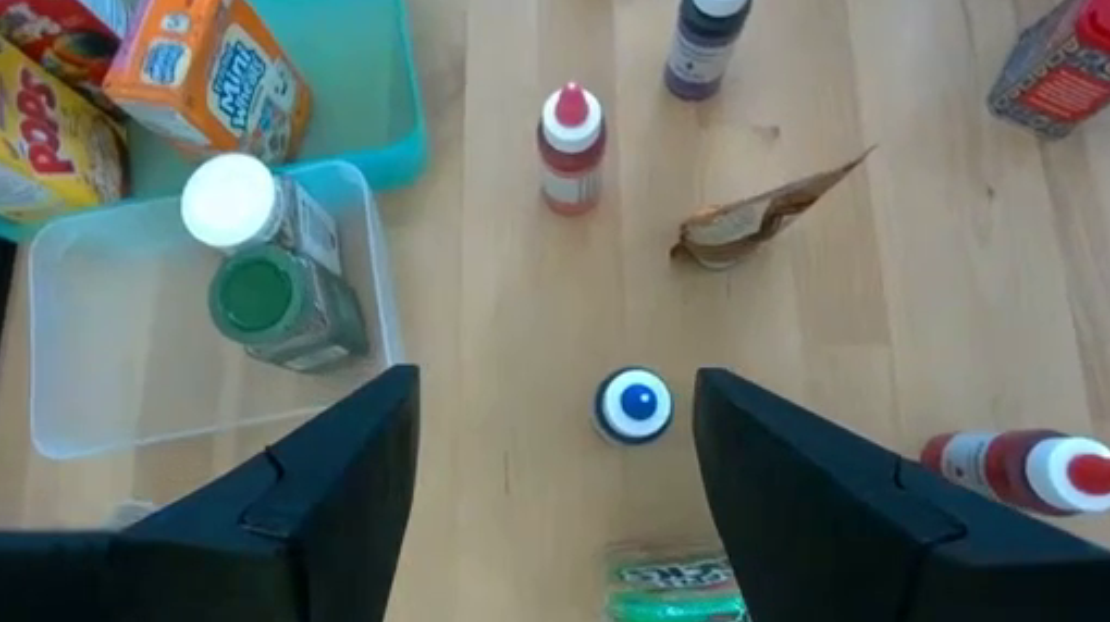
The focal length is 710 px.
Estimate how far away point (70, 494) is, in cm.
40.5
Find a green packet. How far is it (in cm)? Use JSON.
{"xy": [680, 616], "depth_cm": 24.5}
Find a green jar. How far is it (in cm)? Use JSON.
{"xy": [281, 307], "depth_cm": 30.4}
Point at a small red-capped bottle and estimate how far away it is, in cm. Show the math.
Pixel: (573, 114)
Endpoints: (540, 148), (603, 148)
Apparent span = 603 − 540 = 63 px
Actual span ≈ 3.0 cm
Distance = focal length × actual span ÷ apparent span = 710 × 3.0 ÷ 63 = 33.8 cm
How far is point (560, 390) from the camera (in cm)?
39.1
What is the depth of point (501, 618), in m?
0.366
